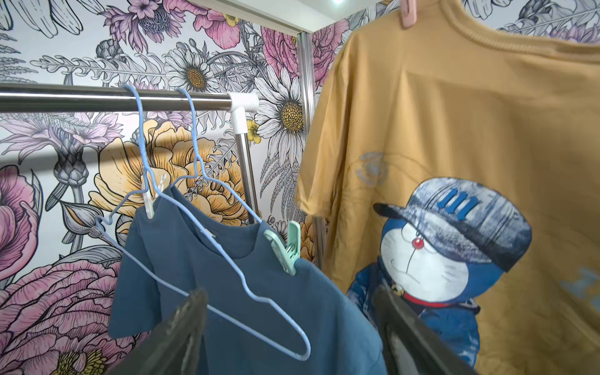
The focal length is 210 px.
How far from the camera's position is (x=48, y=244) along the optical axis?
0.33 m

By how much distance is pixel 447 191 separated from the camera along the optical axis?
0.30 meters

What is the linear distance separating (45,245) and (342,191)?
1.629 feet

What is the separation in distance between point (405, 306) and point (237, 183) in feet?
1.79

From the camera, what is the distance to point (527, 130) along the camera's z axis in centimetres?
23.8

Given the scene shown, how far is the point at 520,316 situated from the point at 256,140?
0.61m

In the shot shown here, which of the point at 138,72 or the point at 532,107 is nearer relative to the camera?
the point at 532,107

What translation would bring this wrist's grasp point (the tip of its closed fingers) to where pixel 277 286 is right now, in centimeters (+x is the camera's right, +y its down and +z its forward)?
(-1.8, 5.5, 13.1)

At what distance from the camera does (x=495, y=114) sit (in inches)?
9.90

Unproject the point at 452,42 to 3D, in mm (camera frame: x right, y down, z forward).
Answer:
(199, -163, 264)

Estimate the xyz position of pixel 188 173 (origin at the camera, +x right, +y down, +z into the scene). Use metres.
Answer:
(-0.243, -0.018, 0.487)

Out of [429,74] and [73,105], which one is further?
[429,74]

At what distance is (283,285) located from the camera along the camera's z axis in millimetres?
222

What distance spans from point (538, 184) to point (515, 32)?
377 millimetres

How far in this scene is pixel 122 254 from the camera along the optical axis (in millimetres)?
401

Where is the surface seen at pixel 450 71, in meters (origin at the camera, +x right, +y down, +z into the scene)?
(0.200, -0.132, 0.268)

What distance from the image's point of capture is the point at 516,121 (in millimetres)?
242

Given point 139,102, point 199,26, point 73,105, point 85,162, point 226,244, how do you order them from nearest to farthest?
1. point 73,105
2. point 139,102
3. point 226,244
4. point 85,162
5. point 199,26

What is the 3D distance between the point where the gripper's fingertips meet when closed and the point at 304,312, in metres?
0.13

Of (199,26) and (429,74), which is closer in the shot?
(429,74)

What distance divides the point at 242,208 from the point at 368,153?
0.38 meters

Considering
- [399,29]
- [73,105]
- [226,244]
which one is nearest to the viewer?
[73,105]

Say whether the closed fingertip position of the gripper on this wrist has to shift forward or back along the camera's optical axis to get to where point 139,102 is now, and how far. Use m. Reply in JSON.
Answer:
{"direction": "forward", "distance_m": 0.126}

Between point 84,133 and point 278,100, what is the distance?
1.564 ft

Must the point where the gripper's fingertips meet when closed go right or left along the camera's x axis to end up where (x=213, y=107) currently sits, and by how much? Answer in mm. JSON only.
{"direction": "left", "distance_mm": 110}

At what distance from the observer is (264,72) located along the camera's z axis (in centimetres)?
63.5

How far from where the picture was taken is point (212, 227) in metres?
0.29
